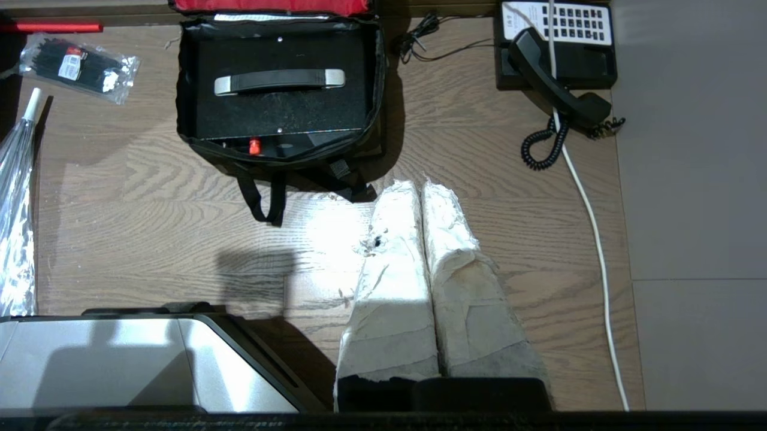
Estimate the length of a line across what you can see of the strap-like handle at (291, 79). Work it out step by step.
True span ≈ 20.0 cm
Edge pixels: (214, 85), (344, 75)
Span in the image = √((344 − 214)² + (85 − 75)²) = 130 px
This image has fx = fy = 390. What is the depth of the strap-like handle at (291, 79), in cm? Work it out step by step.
Depth = focal length × true span / span in the image = 390 × 20.0 / 130 = 60.0 cm
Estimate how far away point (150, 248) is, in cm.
70.6
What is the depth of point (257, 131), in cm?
58.1
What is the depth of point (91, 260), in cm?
70.6
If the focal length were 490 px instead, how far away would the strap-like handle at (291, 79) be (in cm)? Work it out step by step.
Depth = focal length × true span / span in the image = 490 × 20.0 / 130 = 75.4 cm
